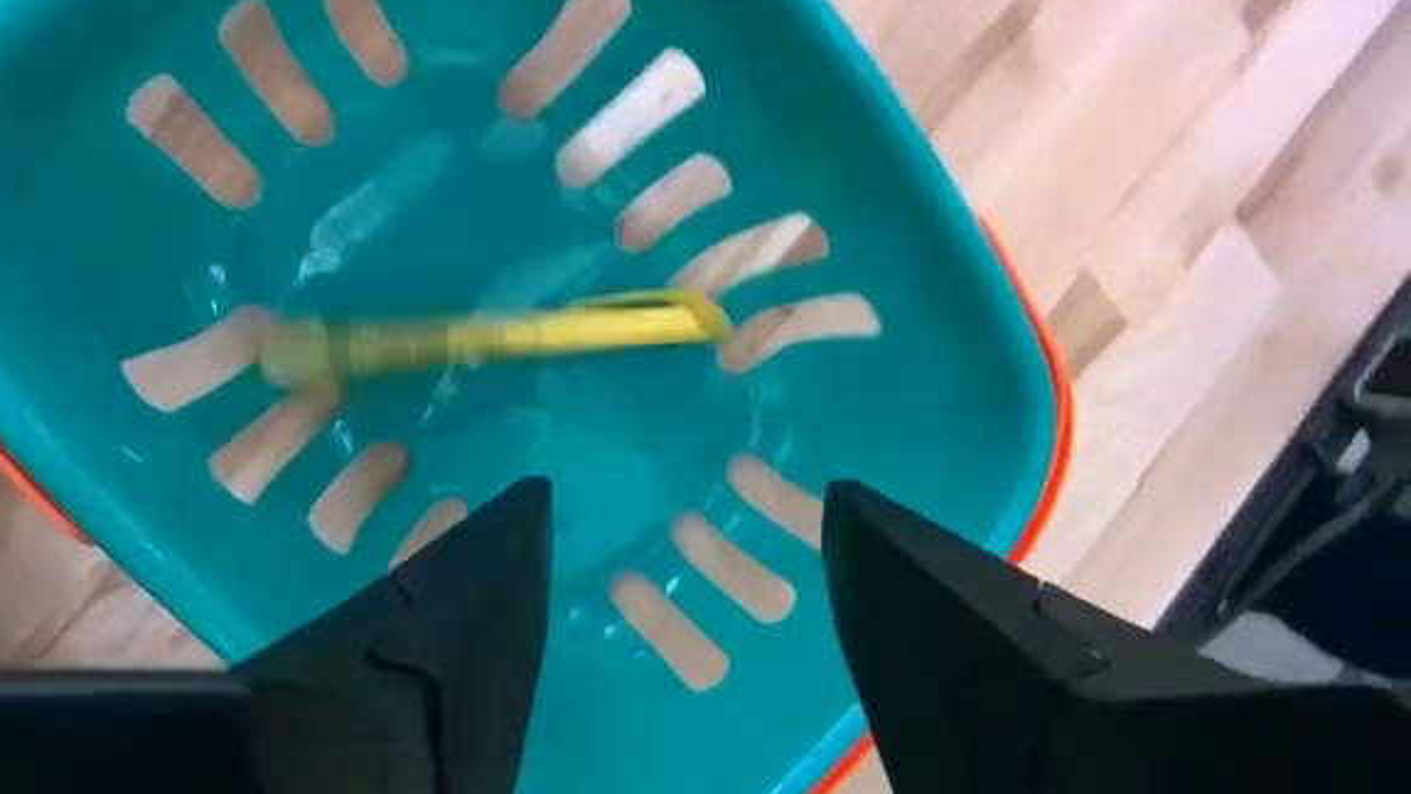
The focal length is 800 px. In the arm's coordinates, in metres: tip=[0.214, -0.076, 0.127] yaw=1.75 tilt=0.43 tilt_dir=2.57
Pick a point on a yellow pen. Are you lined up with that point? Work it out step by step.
Yellow pen: pixel (492, 335)
Spot straight below the gripper: (527, 426)
Error right in the image ≈ -0.010 m
Error up in the image ≈ 0.028 m
Image right, in the arm's axes = (cos(yaw), sin(yaw)) = (cos(1.75), sin(1.75)) = (-0.178, 0.984)
Image up, in the arm's axes = (-sin(yaw), cos(yaw)) = (-0.984, -0.178)
Move = error right × image right + error up × image up = -0.010 × (-0.178, 0.984) + 0.028 × (-0.984, -0.178) = (-0.026, -0.015) m
Target = tip + move = (0.214, -0.076) + (-0.026, -0.015) = (0.188, -0.091) m
Length of the move = √((-0.026)² + (-0.015)²) = 0.030 m
Lined up (within 0.02 m)? 0.030 ≥ 0.02, so no
